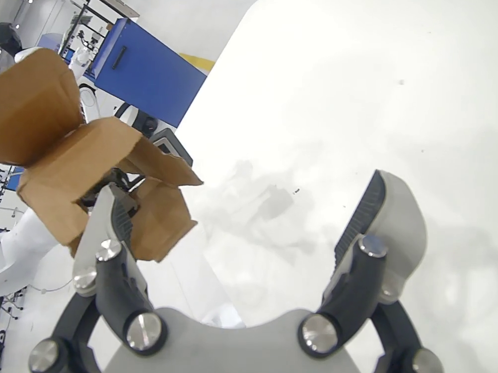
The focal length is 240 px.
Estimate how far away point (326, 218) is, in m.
0.332
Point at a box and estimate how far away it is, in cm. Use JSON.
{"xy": [25, 119], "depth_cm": 15.7}
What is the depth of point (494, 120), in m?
0.243
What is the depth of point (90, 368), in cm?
6.5
